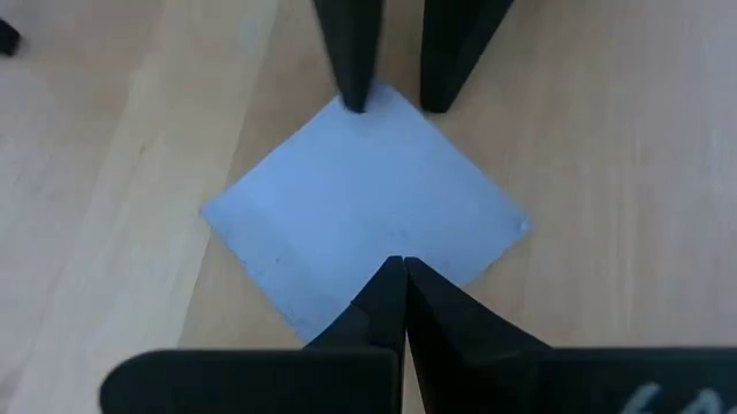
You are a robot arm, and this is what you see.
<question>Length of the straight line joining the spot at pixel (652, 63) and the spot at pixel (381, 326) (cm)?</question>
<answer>Around 14.1cm.</answer>
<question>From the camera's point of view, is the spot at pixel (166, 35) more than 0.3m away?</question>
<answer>No.</answer>
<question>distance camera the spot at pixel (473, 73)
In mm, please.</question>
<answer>Around 135mm.</answer>
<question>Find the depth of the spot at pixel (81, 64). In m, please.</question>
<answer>Around 0.143m.</answer>
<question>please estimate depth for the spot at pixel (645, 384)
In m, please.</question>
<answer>Around 0.036m.</answer>
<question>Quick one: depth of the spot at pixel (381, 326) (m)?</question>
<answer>Around 0.066m.</answer>
